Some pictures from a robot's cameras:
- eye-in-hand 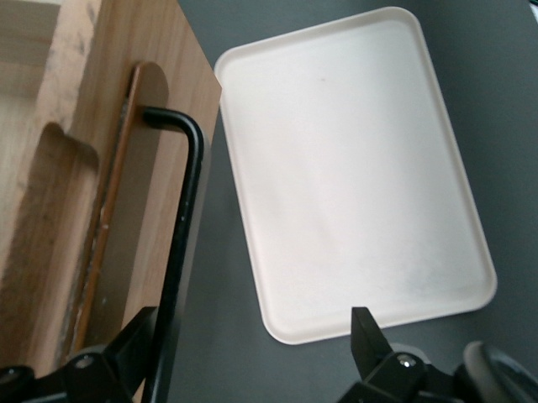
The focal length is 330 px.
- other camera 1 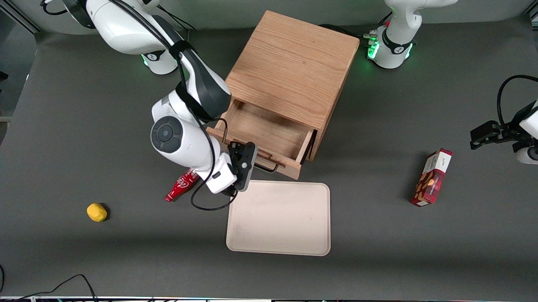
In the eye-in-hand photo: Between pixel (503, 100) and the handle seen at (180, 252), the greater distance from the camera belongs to pixel (503, 100).
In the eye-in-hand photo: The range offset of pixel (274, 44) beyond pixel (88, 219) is 30.2 centimeters.
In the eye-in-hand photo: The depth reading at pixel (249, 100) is 42.9 centimeters.
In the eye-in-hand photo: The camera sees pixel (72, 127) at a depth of 11.5 centimeters.
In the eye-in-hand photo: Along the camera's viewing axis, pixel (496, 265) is 37.4 centimeters out.
